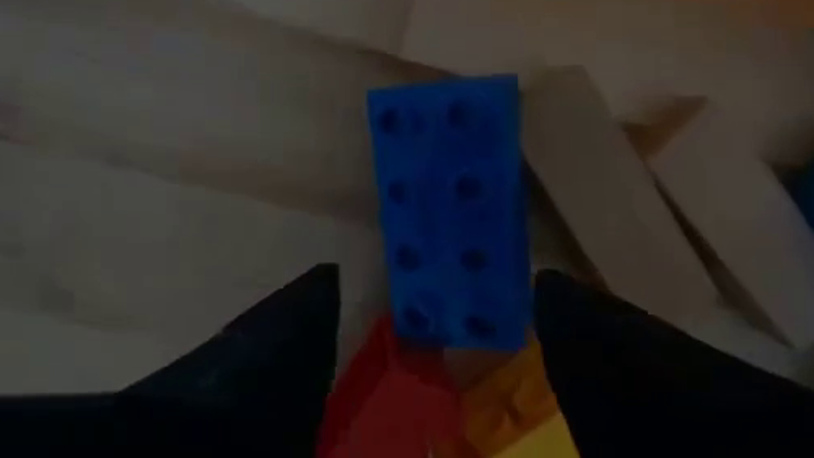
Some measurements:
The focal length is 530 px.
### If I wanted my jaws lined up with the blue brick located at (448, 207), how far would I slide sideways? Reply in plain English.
Best guess: 0.002 m right.

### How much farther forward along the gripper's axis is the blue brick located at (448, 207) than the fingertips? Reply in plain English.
0.020 m.

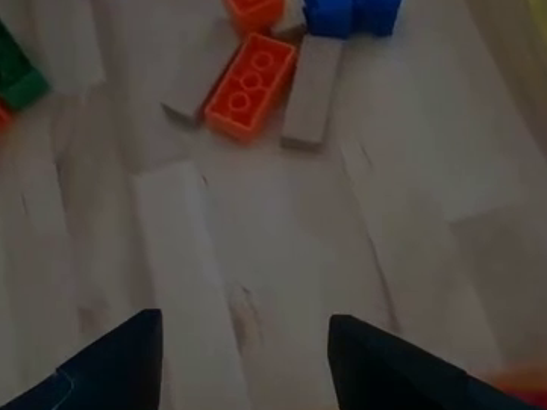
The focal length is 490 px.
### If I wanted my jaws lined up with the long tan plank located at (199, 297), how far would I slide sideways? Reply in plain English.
Best guess: 0.014 m left.

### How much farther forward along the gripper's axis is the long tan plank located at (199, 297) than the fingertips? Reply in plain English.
0.171 m.

